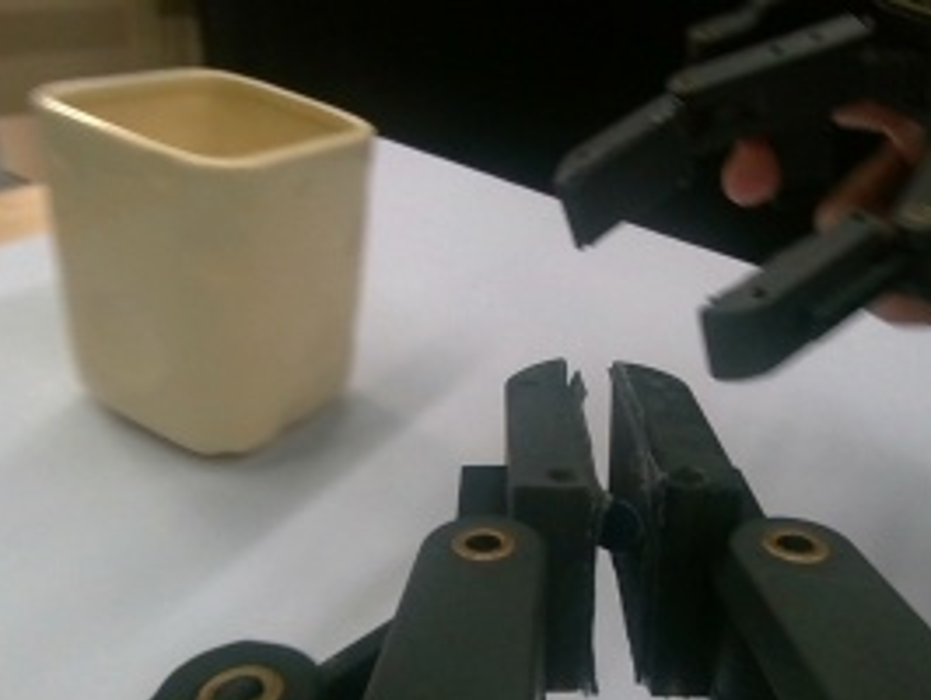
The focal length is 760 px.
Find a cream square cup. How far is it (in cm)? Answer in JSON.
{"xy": [208, 169], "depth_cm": 20.7}
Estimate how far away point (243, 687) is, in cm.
6.0
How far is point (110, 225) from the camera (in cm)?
22.6
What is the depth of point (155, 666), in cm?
20.3
